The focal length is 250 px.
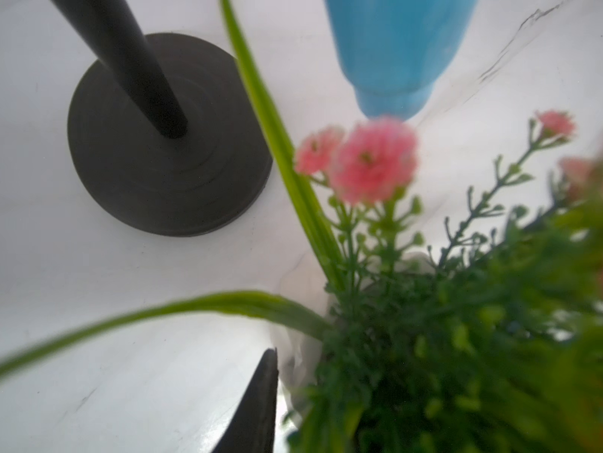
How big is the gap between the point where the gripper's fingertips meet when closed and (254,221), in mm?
88

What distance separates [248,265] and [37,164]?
0.127 metres

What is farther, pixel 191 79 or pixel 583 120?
pixel 583 120

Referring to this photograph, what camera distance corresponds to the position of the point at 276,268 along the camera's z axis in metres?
0.162

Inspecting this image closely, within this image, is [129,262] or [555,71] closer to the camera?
[129,262]

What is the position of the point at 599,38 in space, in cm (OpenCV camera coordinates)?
(27.0, -15.9, 22.4)

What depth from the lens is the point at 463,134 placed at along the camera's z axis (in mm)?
192

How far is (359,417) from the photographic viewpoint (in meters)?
0.065

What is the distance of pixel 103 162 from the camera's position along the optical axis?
13.4cm

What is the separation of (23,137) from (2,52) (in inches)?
1.83

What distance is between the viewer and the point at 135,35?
77mm

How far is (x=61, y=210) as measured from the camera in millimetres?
141

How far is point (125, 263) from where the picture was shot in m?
0.146

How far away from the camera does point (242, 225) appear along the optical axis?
160 mm

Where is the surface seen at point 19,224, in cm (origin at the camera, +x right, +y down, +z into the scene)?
(-15.3, -0.1, 13.7)

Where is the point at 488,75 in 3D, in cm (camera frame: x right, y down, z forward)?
(14.9, -11.3, 19.9)

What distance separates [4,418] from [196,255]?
120 millimetres

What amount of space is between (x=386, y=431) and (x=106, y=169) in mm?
163

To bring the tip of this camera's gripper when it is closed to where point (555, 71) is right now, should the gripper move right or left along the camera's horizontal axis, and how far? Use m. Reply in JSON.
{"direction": "right", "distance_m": 0.217}

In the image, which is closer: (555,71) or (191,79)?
(191,79)

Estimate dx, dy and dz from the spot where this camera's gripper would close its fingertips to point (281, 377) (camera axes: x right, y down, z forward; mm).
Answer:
(-13, 37, 59)

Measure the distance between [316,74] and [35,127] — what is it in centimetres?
16.8

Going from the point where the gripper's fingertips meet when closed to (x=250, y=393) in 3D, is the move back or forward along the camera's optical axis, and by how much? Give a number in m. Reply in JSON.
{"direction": "back", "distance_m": 0.023}

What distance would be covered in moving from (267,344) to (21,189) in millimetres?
159

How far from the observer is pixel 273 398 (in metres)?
0.079
